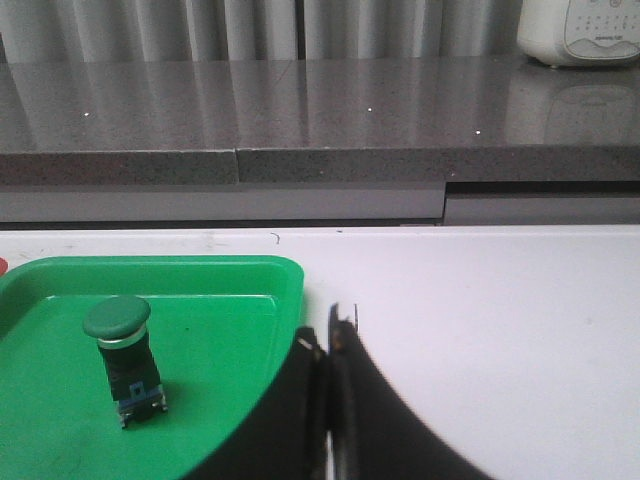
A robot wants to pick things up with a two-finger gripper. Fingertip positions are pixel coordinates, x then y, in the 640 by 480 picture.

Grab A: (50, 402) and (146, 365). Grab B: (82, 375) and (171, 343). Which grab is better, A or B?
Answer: B

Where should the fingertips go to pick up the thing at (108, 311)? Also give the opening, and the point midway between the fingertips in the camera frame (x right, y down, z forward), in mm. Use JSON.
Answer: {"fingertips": [[72, 368], [174, 336]], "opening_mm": 60, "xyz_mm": [-119, 77, 309]}

